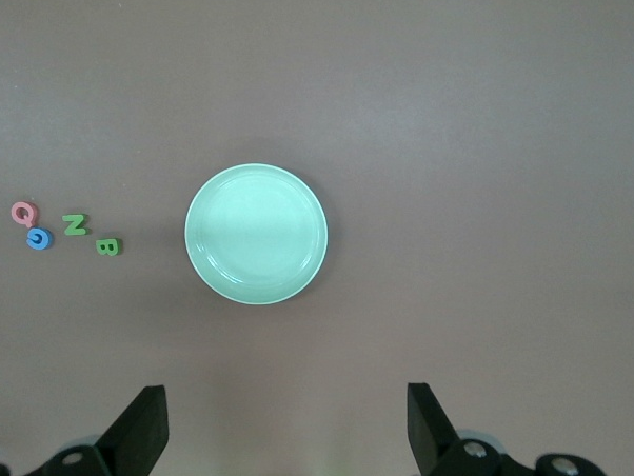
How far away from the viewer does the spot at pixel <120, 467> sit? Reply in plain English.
The spot at pixel <120, 467> has a depth from the camera of 11.3 centimetres.
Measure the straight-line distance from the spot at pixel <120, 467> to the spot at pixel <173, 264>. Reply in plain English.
From the spot at pixel <120, 467> to the spot at pixel <173, 264> it is 51.0 centimetres.
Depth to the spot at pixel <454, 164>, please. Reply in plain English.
Along the camera's viewing axis, the spot at pixel <454, 164> is 57.0 centimetres out.
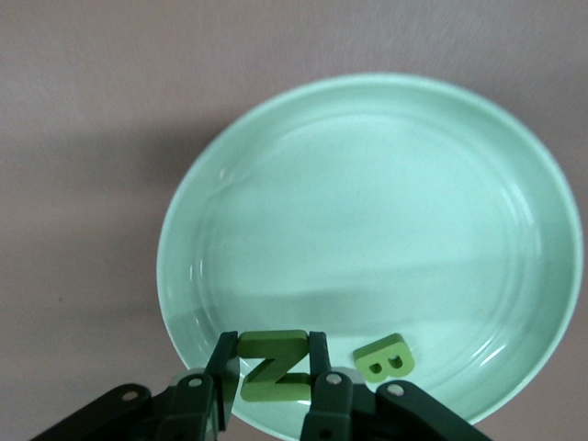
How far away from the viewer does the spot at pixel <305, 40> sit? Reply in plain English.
The spot at pixel <305, 40> has a depth from the camera of 15.8 centimetres.
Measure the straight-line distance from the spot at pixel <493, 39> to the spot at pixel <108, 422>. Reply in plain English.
From the spot at pixel <493, 39> to the spot at pixel <108, 422> it is 20.2 centimetres.
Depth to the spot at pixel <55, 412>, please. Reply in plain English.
Along the camera's viewing axis, the spot at pixel <55, 412> is 23.3 centimetres out.
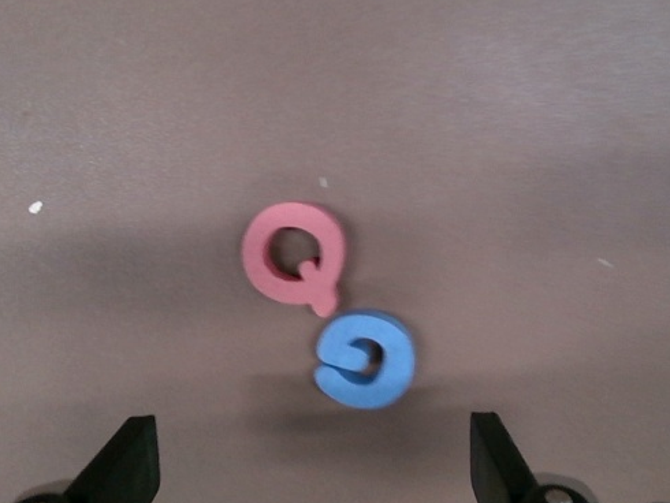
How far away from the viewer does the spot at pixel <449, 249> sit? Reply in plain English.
The spot at pixel <449, 249> has a depth from the camera of 17.2 centimetres.
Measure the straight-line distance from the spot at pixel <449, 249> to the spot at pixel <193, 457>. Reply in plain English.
From the spot at pixel <449, 249> to the spot at pixel <193, 457> it is 11.6 centimetres.
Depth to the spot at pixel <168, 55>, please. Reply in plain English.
Along the camera's viewing axis, the spot at pixel <168, 55> is 17.1 centimetres out.
